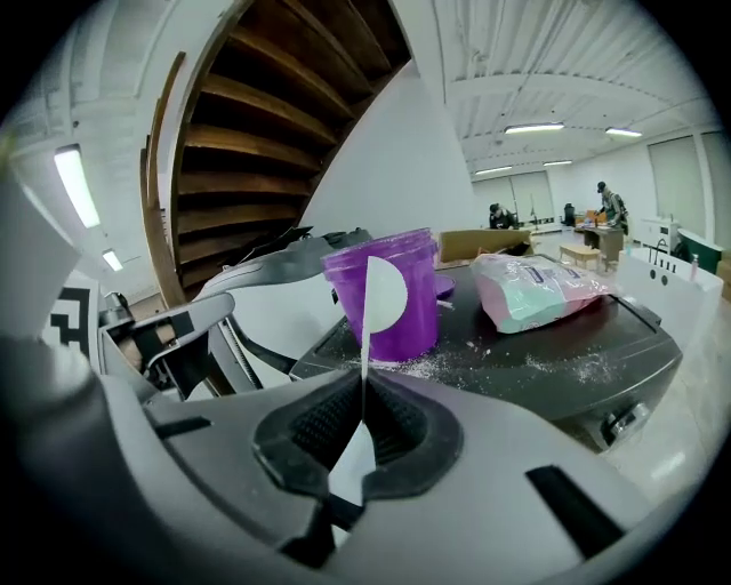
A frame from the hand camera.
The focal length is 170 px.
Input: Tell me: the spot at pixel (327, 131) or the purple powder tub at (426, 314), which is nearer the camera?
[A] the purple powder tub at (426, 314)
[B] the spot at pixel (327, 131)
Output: [A] the purple powder tub at (426, 314)
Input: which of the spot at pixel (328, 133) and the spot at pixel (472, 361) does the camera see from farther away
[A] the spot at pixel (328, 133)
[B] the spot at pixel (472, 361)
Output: [A] the spot at pixel (328, 133)
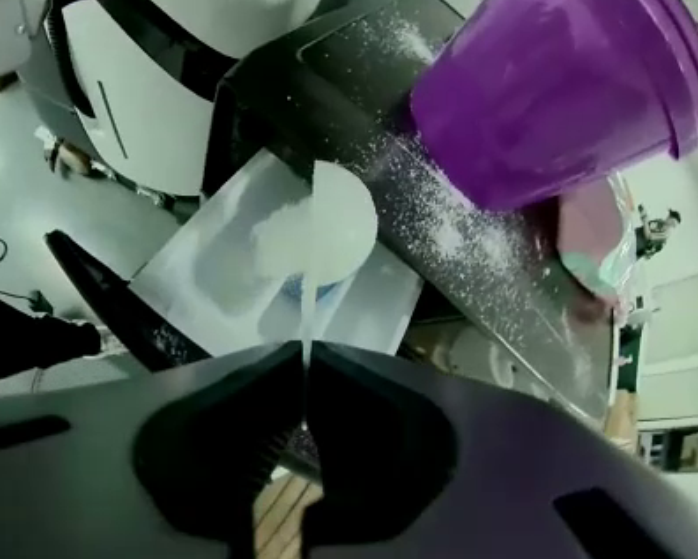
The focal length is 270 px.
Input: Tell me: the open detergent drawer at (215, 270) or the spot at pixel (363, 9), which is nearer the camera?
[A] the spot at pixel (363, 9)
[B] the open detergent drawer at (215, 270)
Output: [B] the open detergent drawer at (215, 270)
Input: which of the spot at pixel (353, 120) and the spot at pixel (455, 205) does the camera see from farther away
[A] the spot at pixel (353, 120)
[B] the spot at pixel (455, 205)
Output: [B] the spot at pixel (455, 205)
